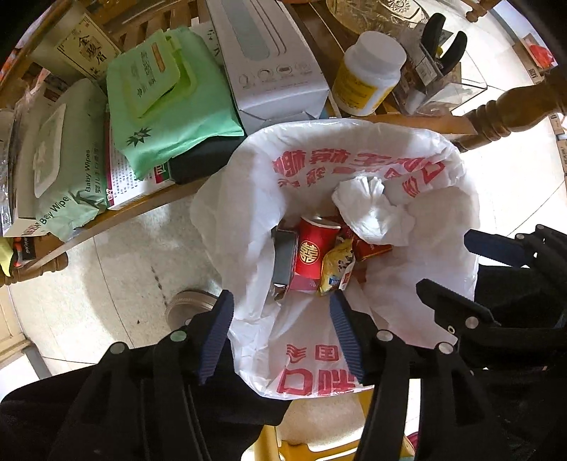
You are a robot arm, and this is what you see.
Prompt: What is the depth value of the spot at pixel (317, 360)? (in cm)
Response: Relative to the camera, the spot at pixel (317, 360) sits at a depth of 19.2 centimetres.

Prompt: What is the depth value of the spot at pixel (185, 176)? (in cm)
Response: Relative to the camera, the spot at pixel (185, 176) sits at a depth of 17.7 centimetres.

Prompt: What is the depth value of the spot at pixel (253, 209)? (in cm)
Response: Relative to the camera, the spot at pixel (253, 209) sits at a depth of 16.4 centimetres.

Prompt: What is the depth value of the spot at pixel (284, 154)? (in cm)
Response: Relative to the camera, the spot at pixel (284, 154) sits at a depth of 17.0 centimetres.

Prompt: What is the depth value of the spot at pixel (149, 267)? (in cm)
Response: Relative to the camera, the spot at pixel (149, 267) sits at a depth of 37.5 centimetres.

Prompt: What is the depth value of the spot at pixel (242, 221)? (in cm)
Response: Relative to the camera, the spot at pixel (242, 221) sits at a depth of 15.3 centimetres.

